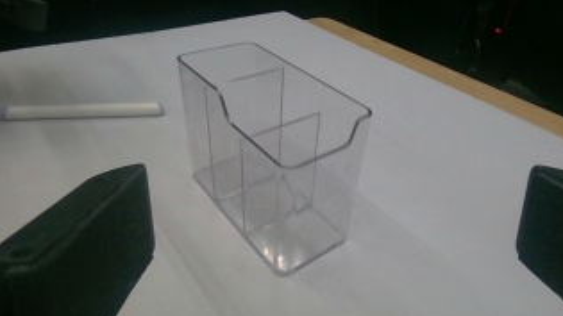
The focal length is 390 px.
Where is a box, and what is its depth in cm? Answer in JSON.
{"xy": [247, 90], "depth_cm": 26.3}
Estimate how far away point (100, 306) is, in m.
0.07
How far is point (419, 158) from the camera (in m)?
0.36
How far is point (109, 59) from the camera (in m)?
0.50
